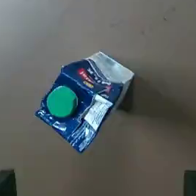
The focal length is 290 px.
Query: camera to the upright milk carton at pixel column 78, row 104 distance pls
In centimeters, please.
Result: 31.6
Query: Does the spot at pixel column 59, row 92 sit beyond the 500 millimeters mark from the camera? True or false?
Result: false
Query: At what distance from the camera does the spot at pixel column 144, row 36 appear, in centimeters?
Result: 46.5
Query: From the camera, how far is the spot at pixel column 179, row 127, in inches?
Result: 19.0
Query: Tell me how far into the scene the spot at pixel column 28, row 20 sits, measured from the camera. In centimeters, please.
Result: 50.2
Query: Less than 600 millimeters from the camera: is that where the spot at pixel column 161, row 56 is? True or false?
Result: true
